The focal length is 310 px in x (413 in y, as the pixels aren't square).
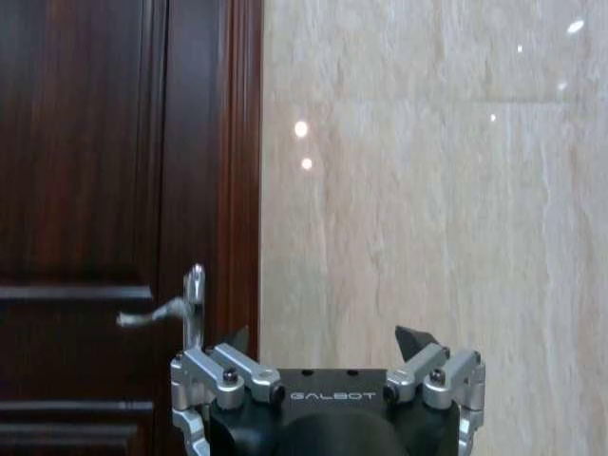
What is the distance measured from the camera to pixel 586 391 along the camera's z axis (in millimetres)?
391

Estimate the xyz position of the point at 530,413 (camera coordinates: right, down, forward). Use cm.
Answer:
(28.2, 17.3, 39.1)

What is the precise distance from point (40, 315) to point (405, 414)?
0.617 metres

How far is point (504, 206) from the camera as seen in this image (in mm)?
407

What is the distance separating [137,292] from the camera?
504 mm

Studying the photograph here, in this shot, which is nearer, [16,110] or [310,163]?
[310,163]

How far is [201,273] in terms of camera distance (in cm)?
50.0

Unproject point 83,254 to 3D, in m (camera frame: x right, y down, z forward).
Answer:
(-0.377, 0.027, 0.510)

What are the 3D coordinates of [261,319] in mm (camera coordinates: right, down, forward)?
(-61, 85, 404)

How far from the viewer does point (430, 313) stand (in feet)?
1.314

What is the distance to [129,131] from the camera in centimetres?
52.2

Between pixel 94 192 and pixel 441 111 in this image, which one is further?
pixel 94 192

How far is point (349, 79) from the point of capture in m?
0.421

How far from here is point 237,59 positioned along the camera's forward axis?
1.344ft

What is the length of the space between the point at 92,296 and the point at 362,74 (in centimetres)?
50.0

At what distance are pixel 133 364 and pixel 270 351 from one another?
0.843 feet

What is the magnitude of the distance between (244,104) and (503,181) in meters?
0.352

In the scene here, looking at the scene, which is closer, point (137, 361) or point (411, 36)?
point (411, 36)

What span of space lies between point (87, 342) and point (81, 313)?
0.038 m

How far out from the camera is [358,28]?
426mm

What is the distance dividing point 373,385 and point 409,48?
38.8cm
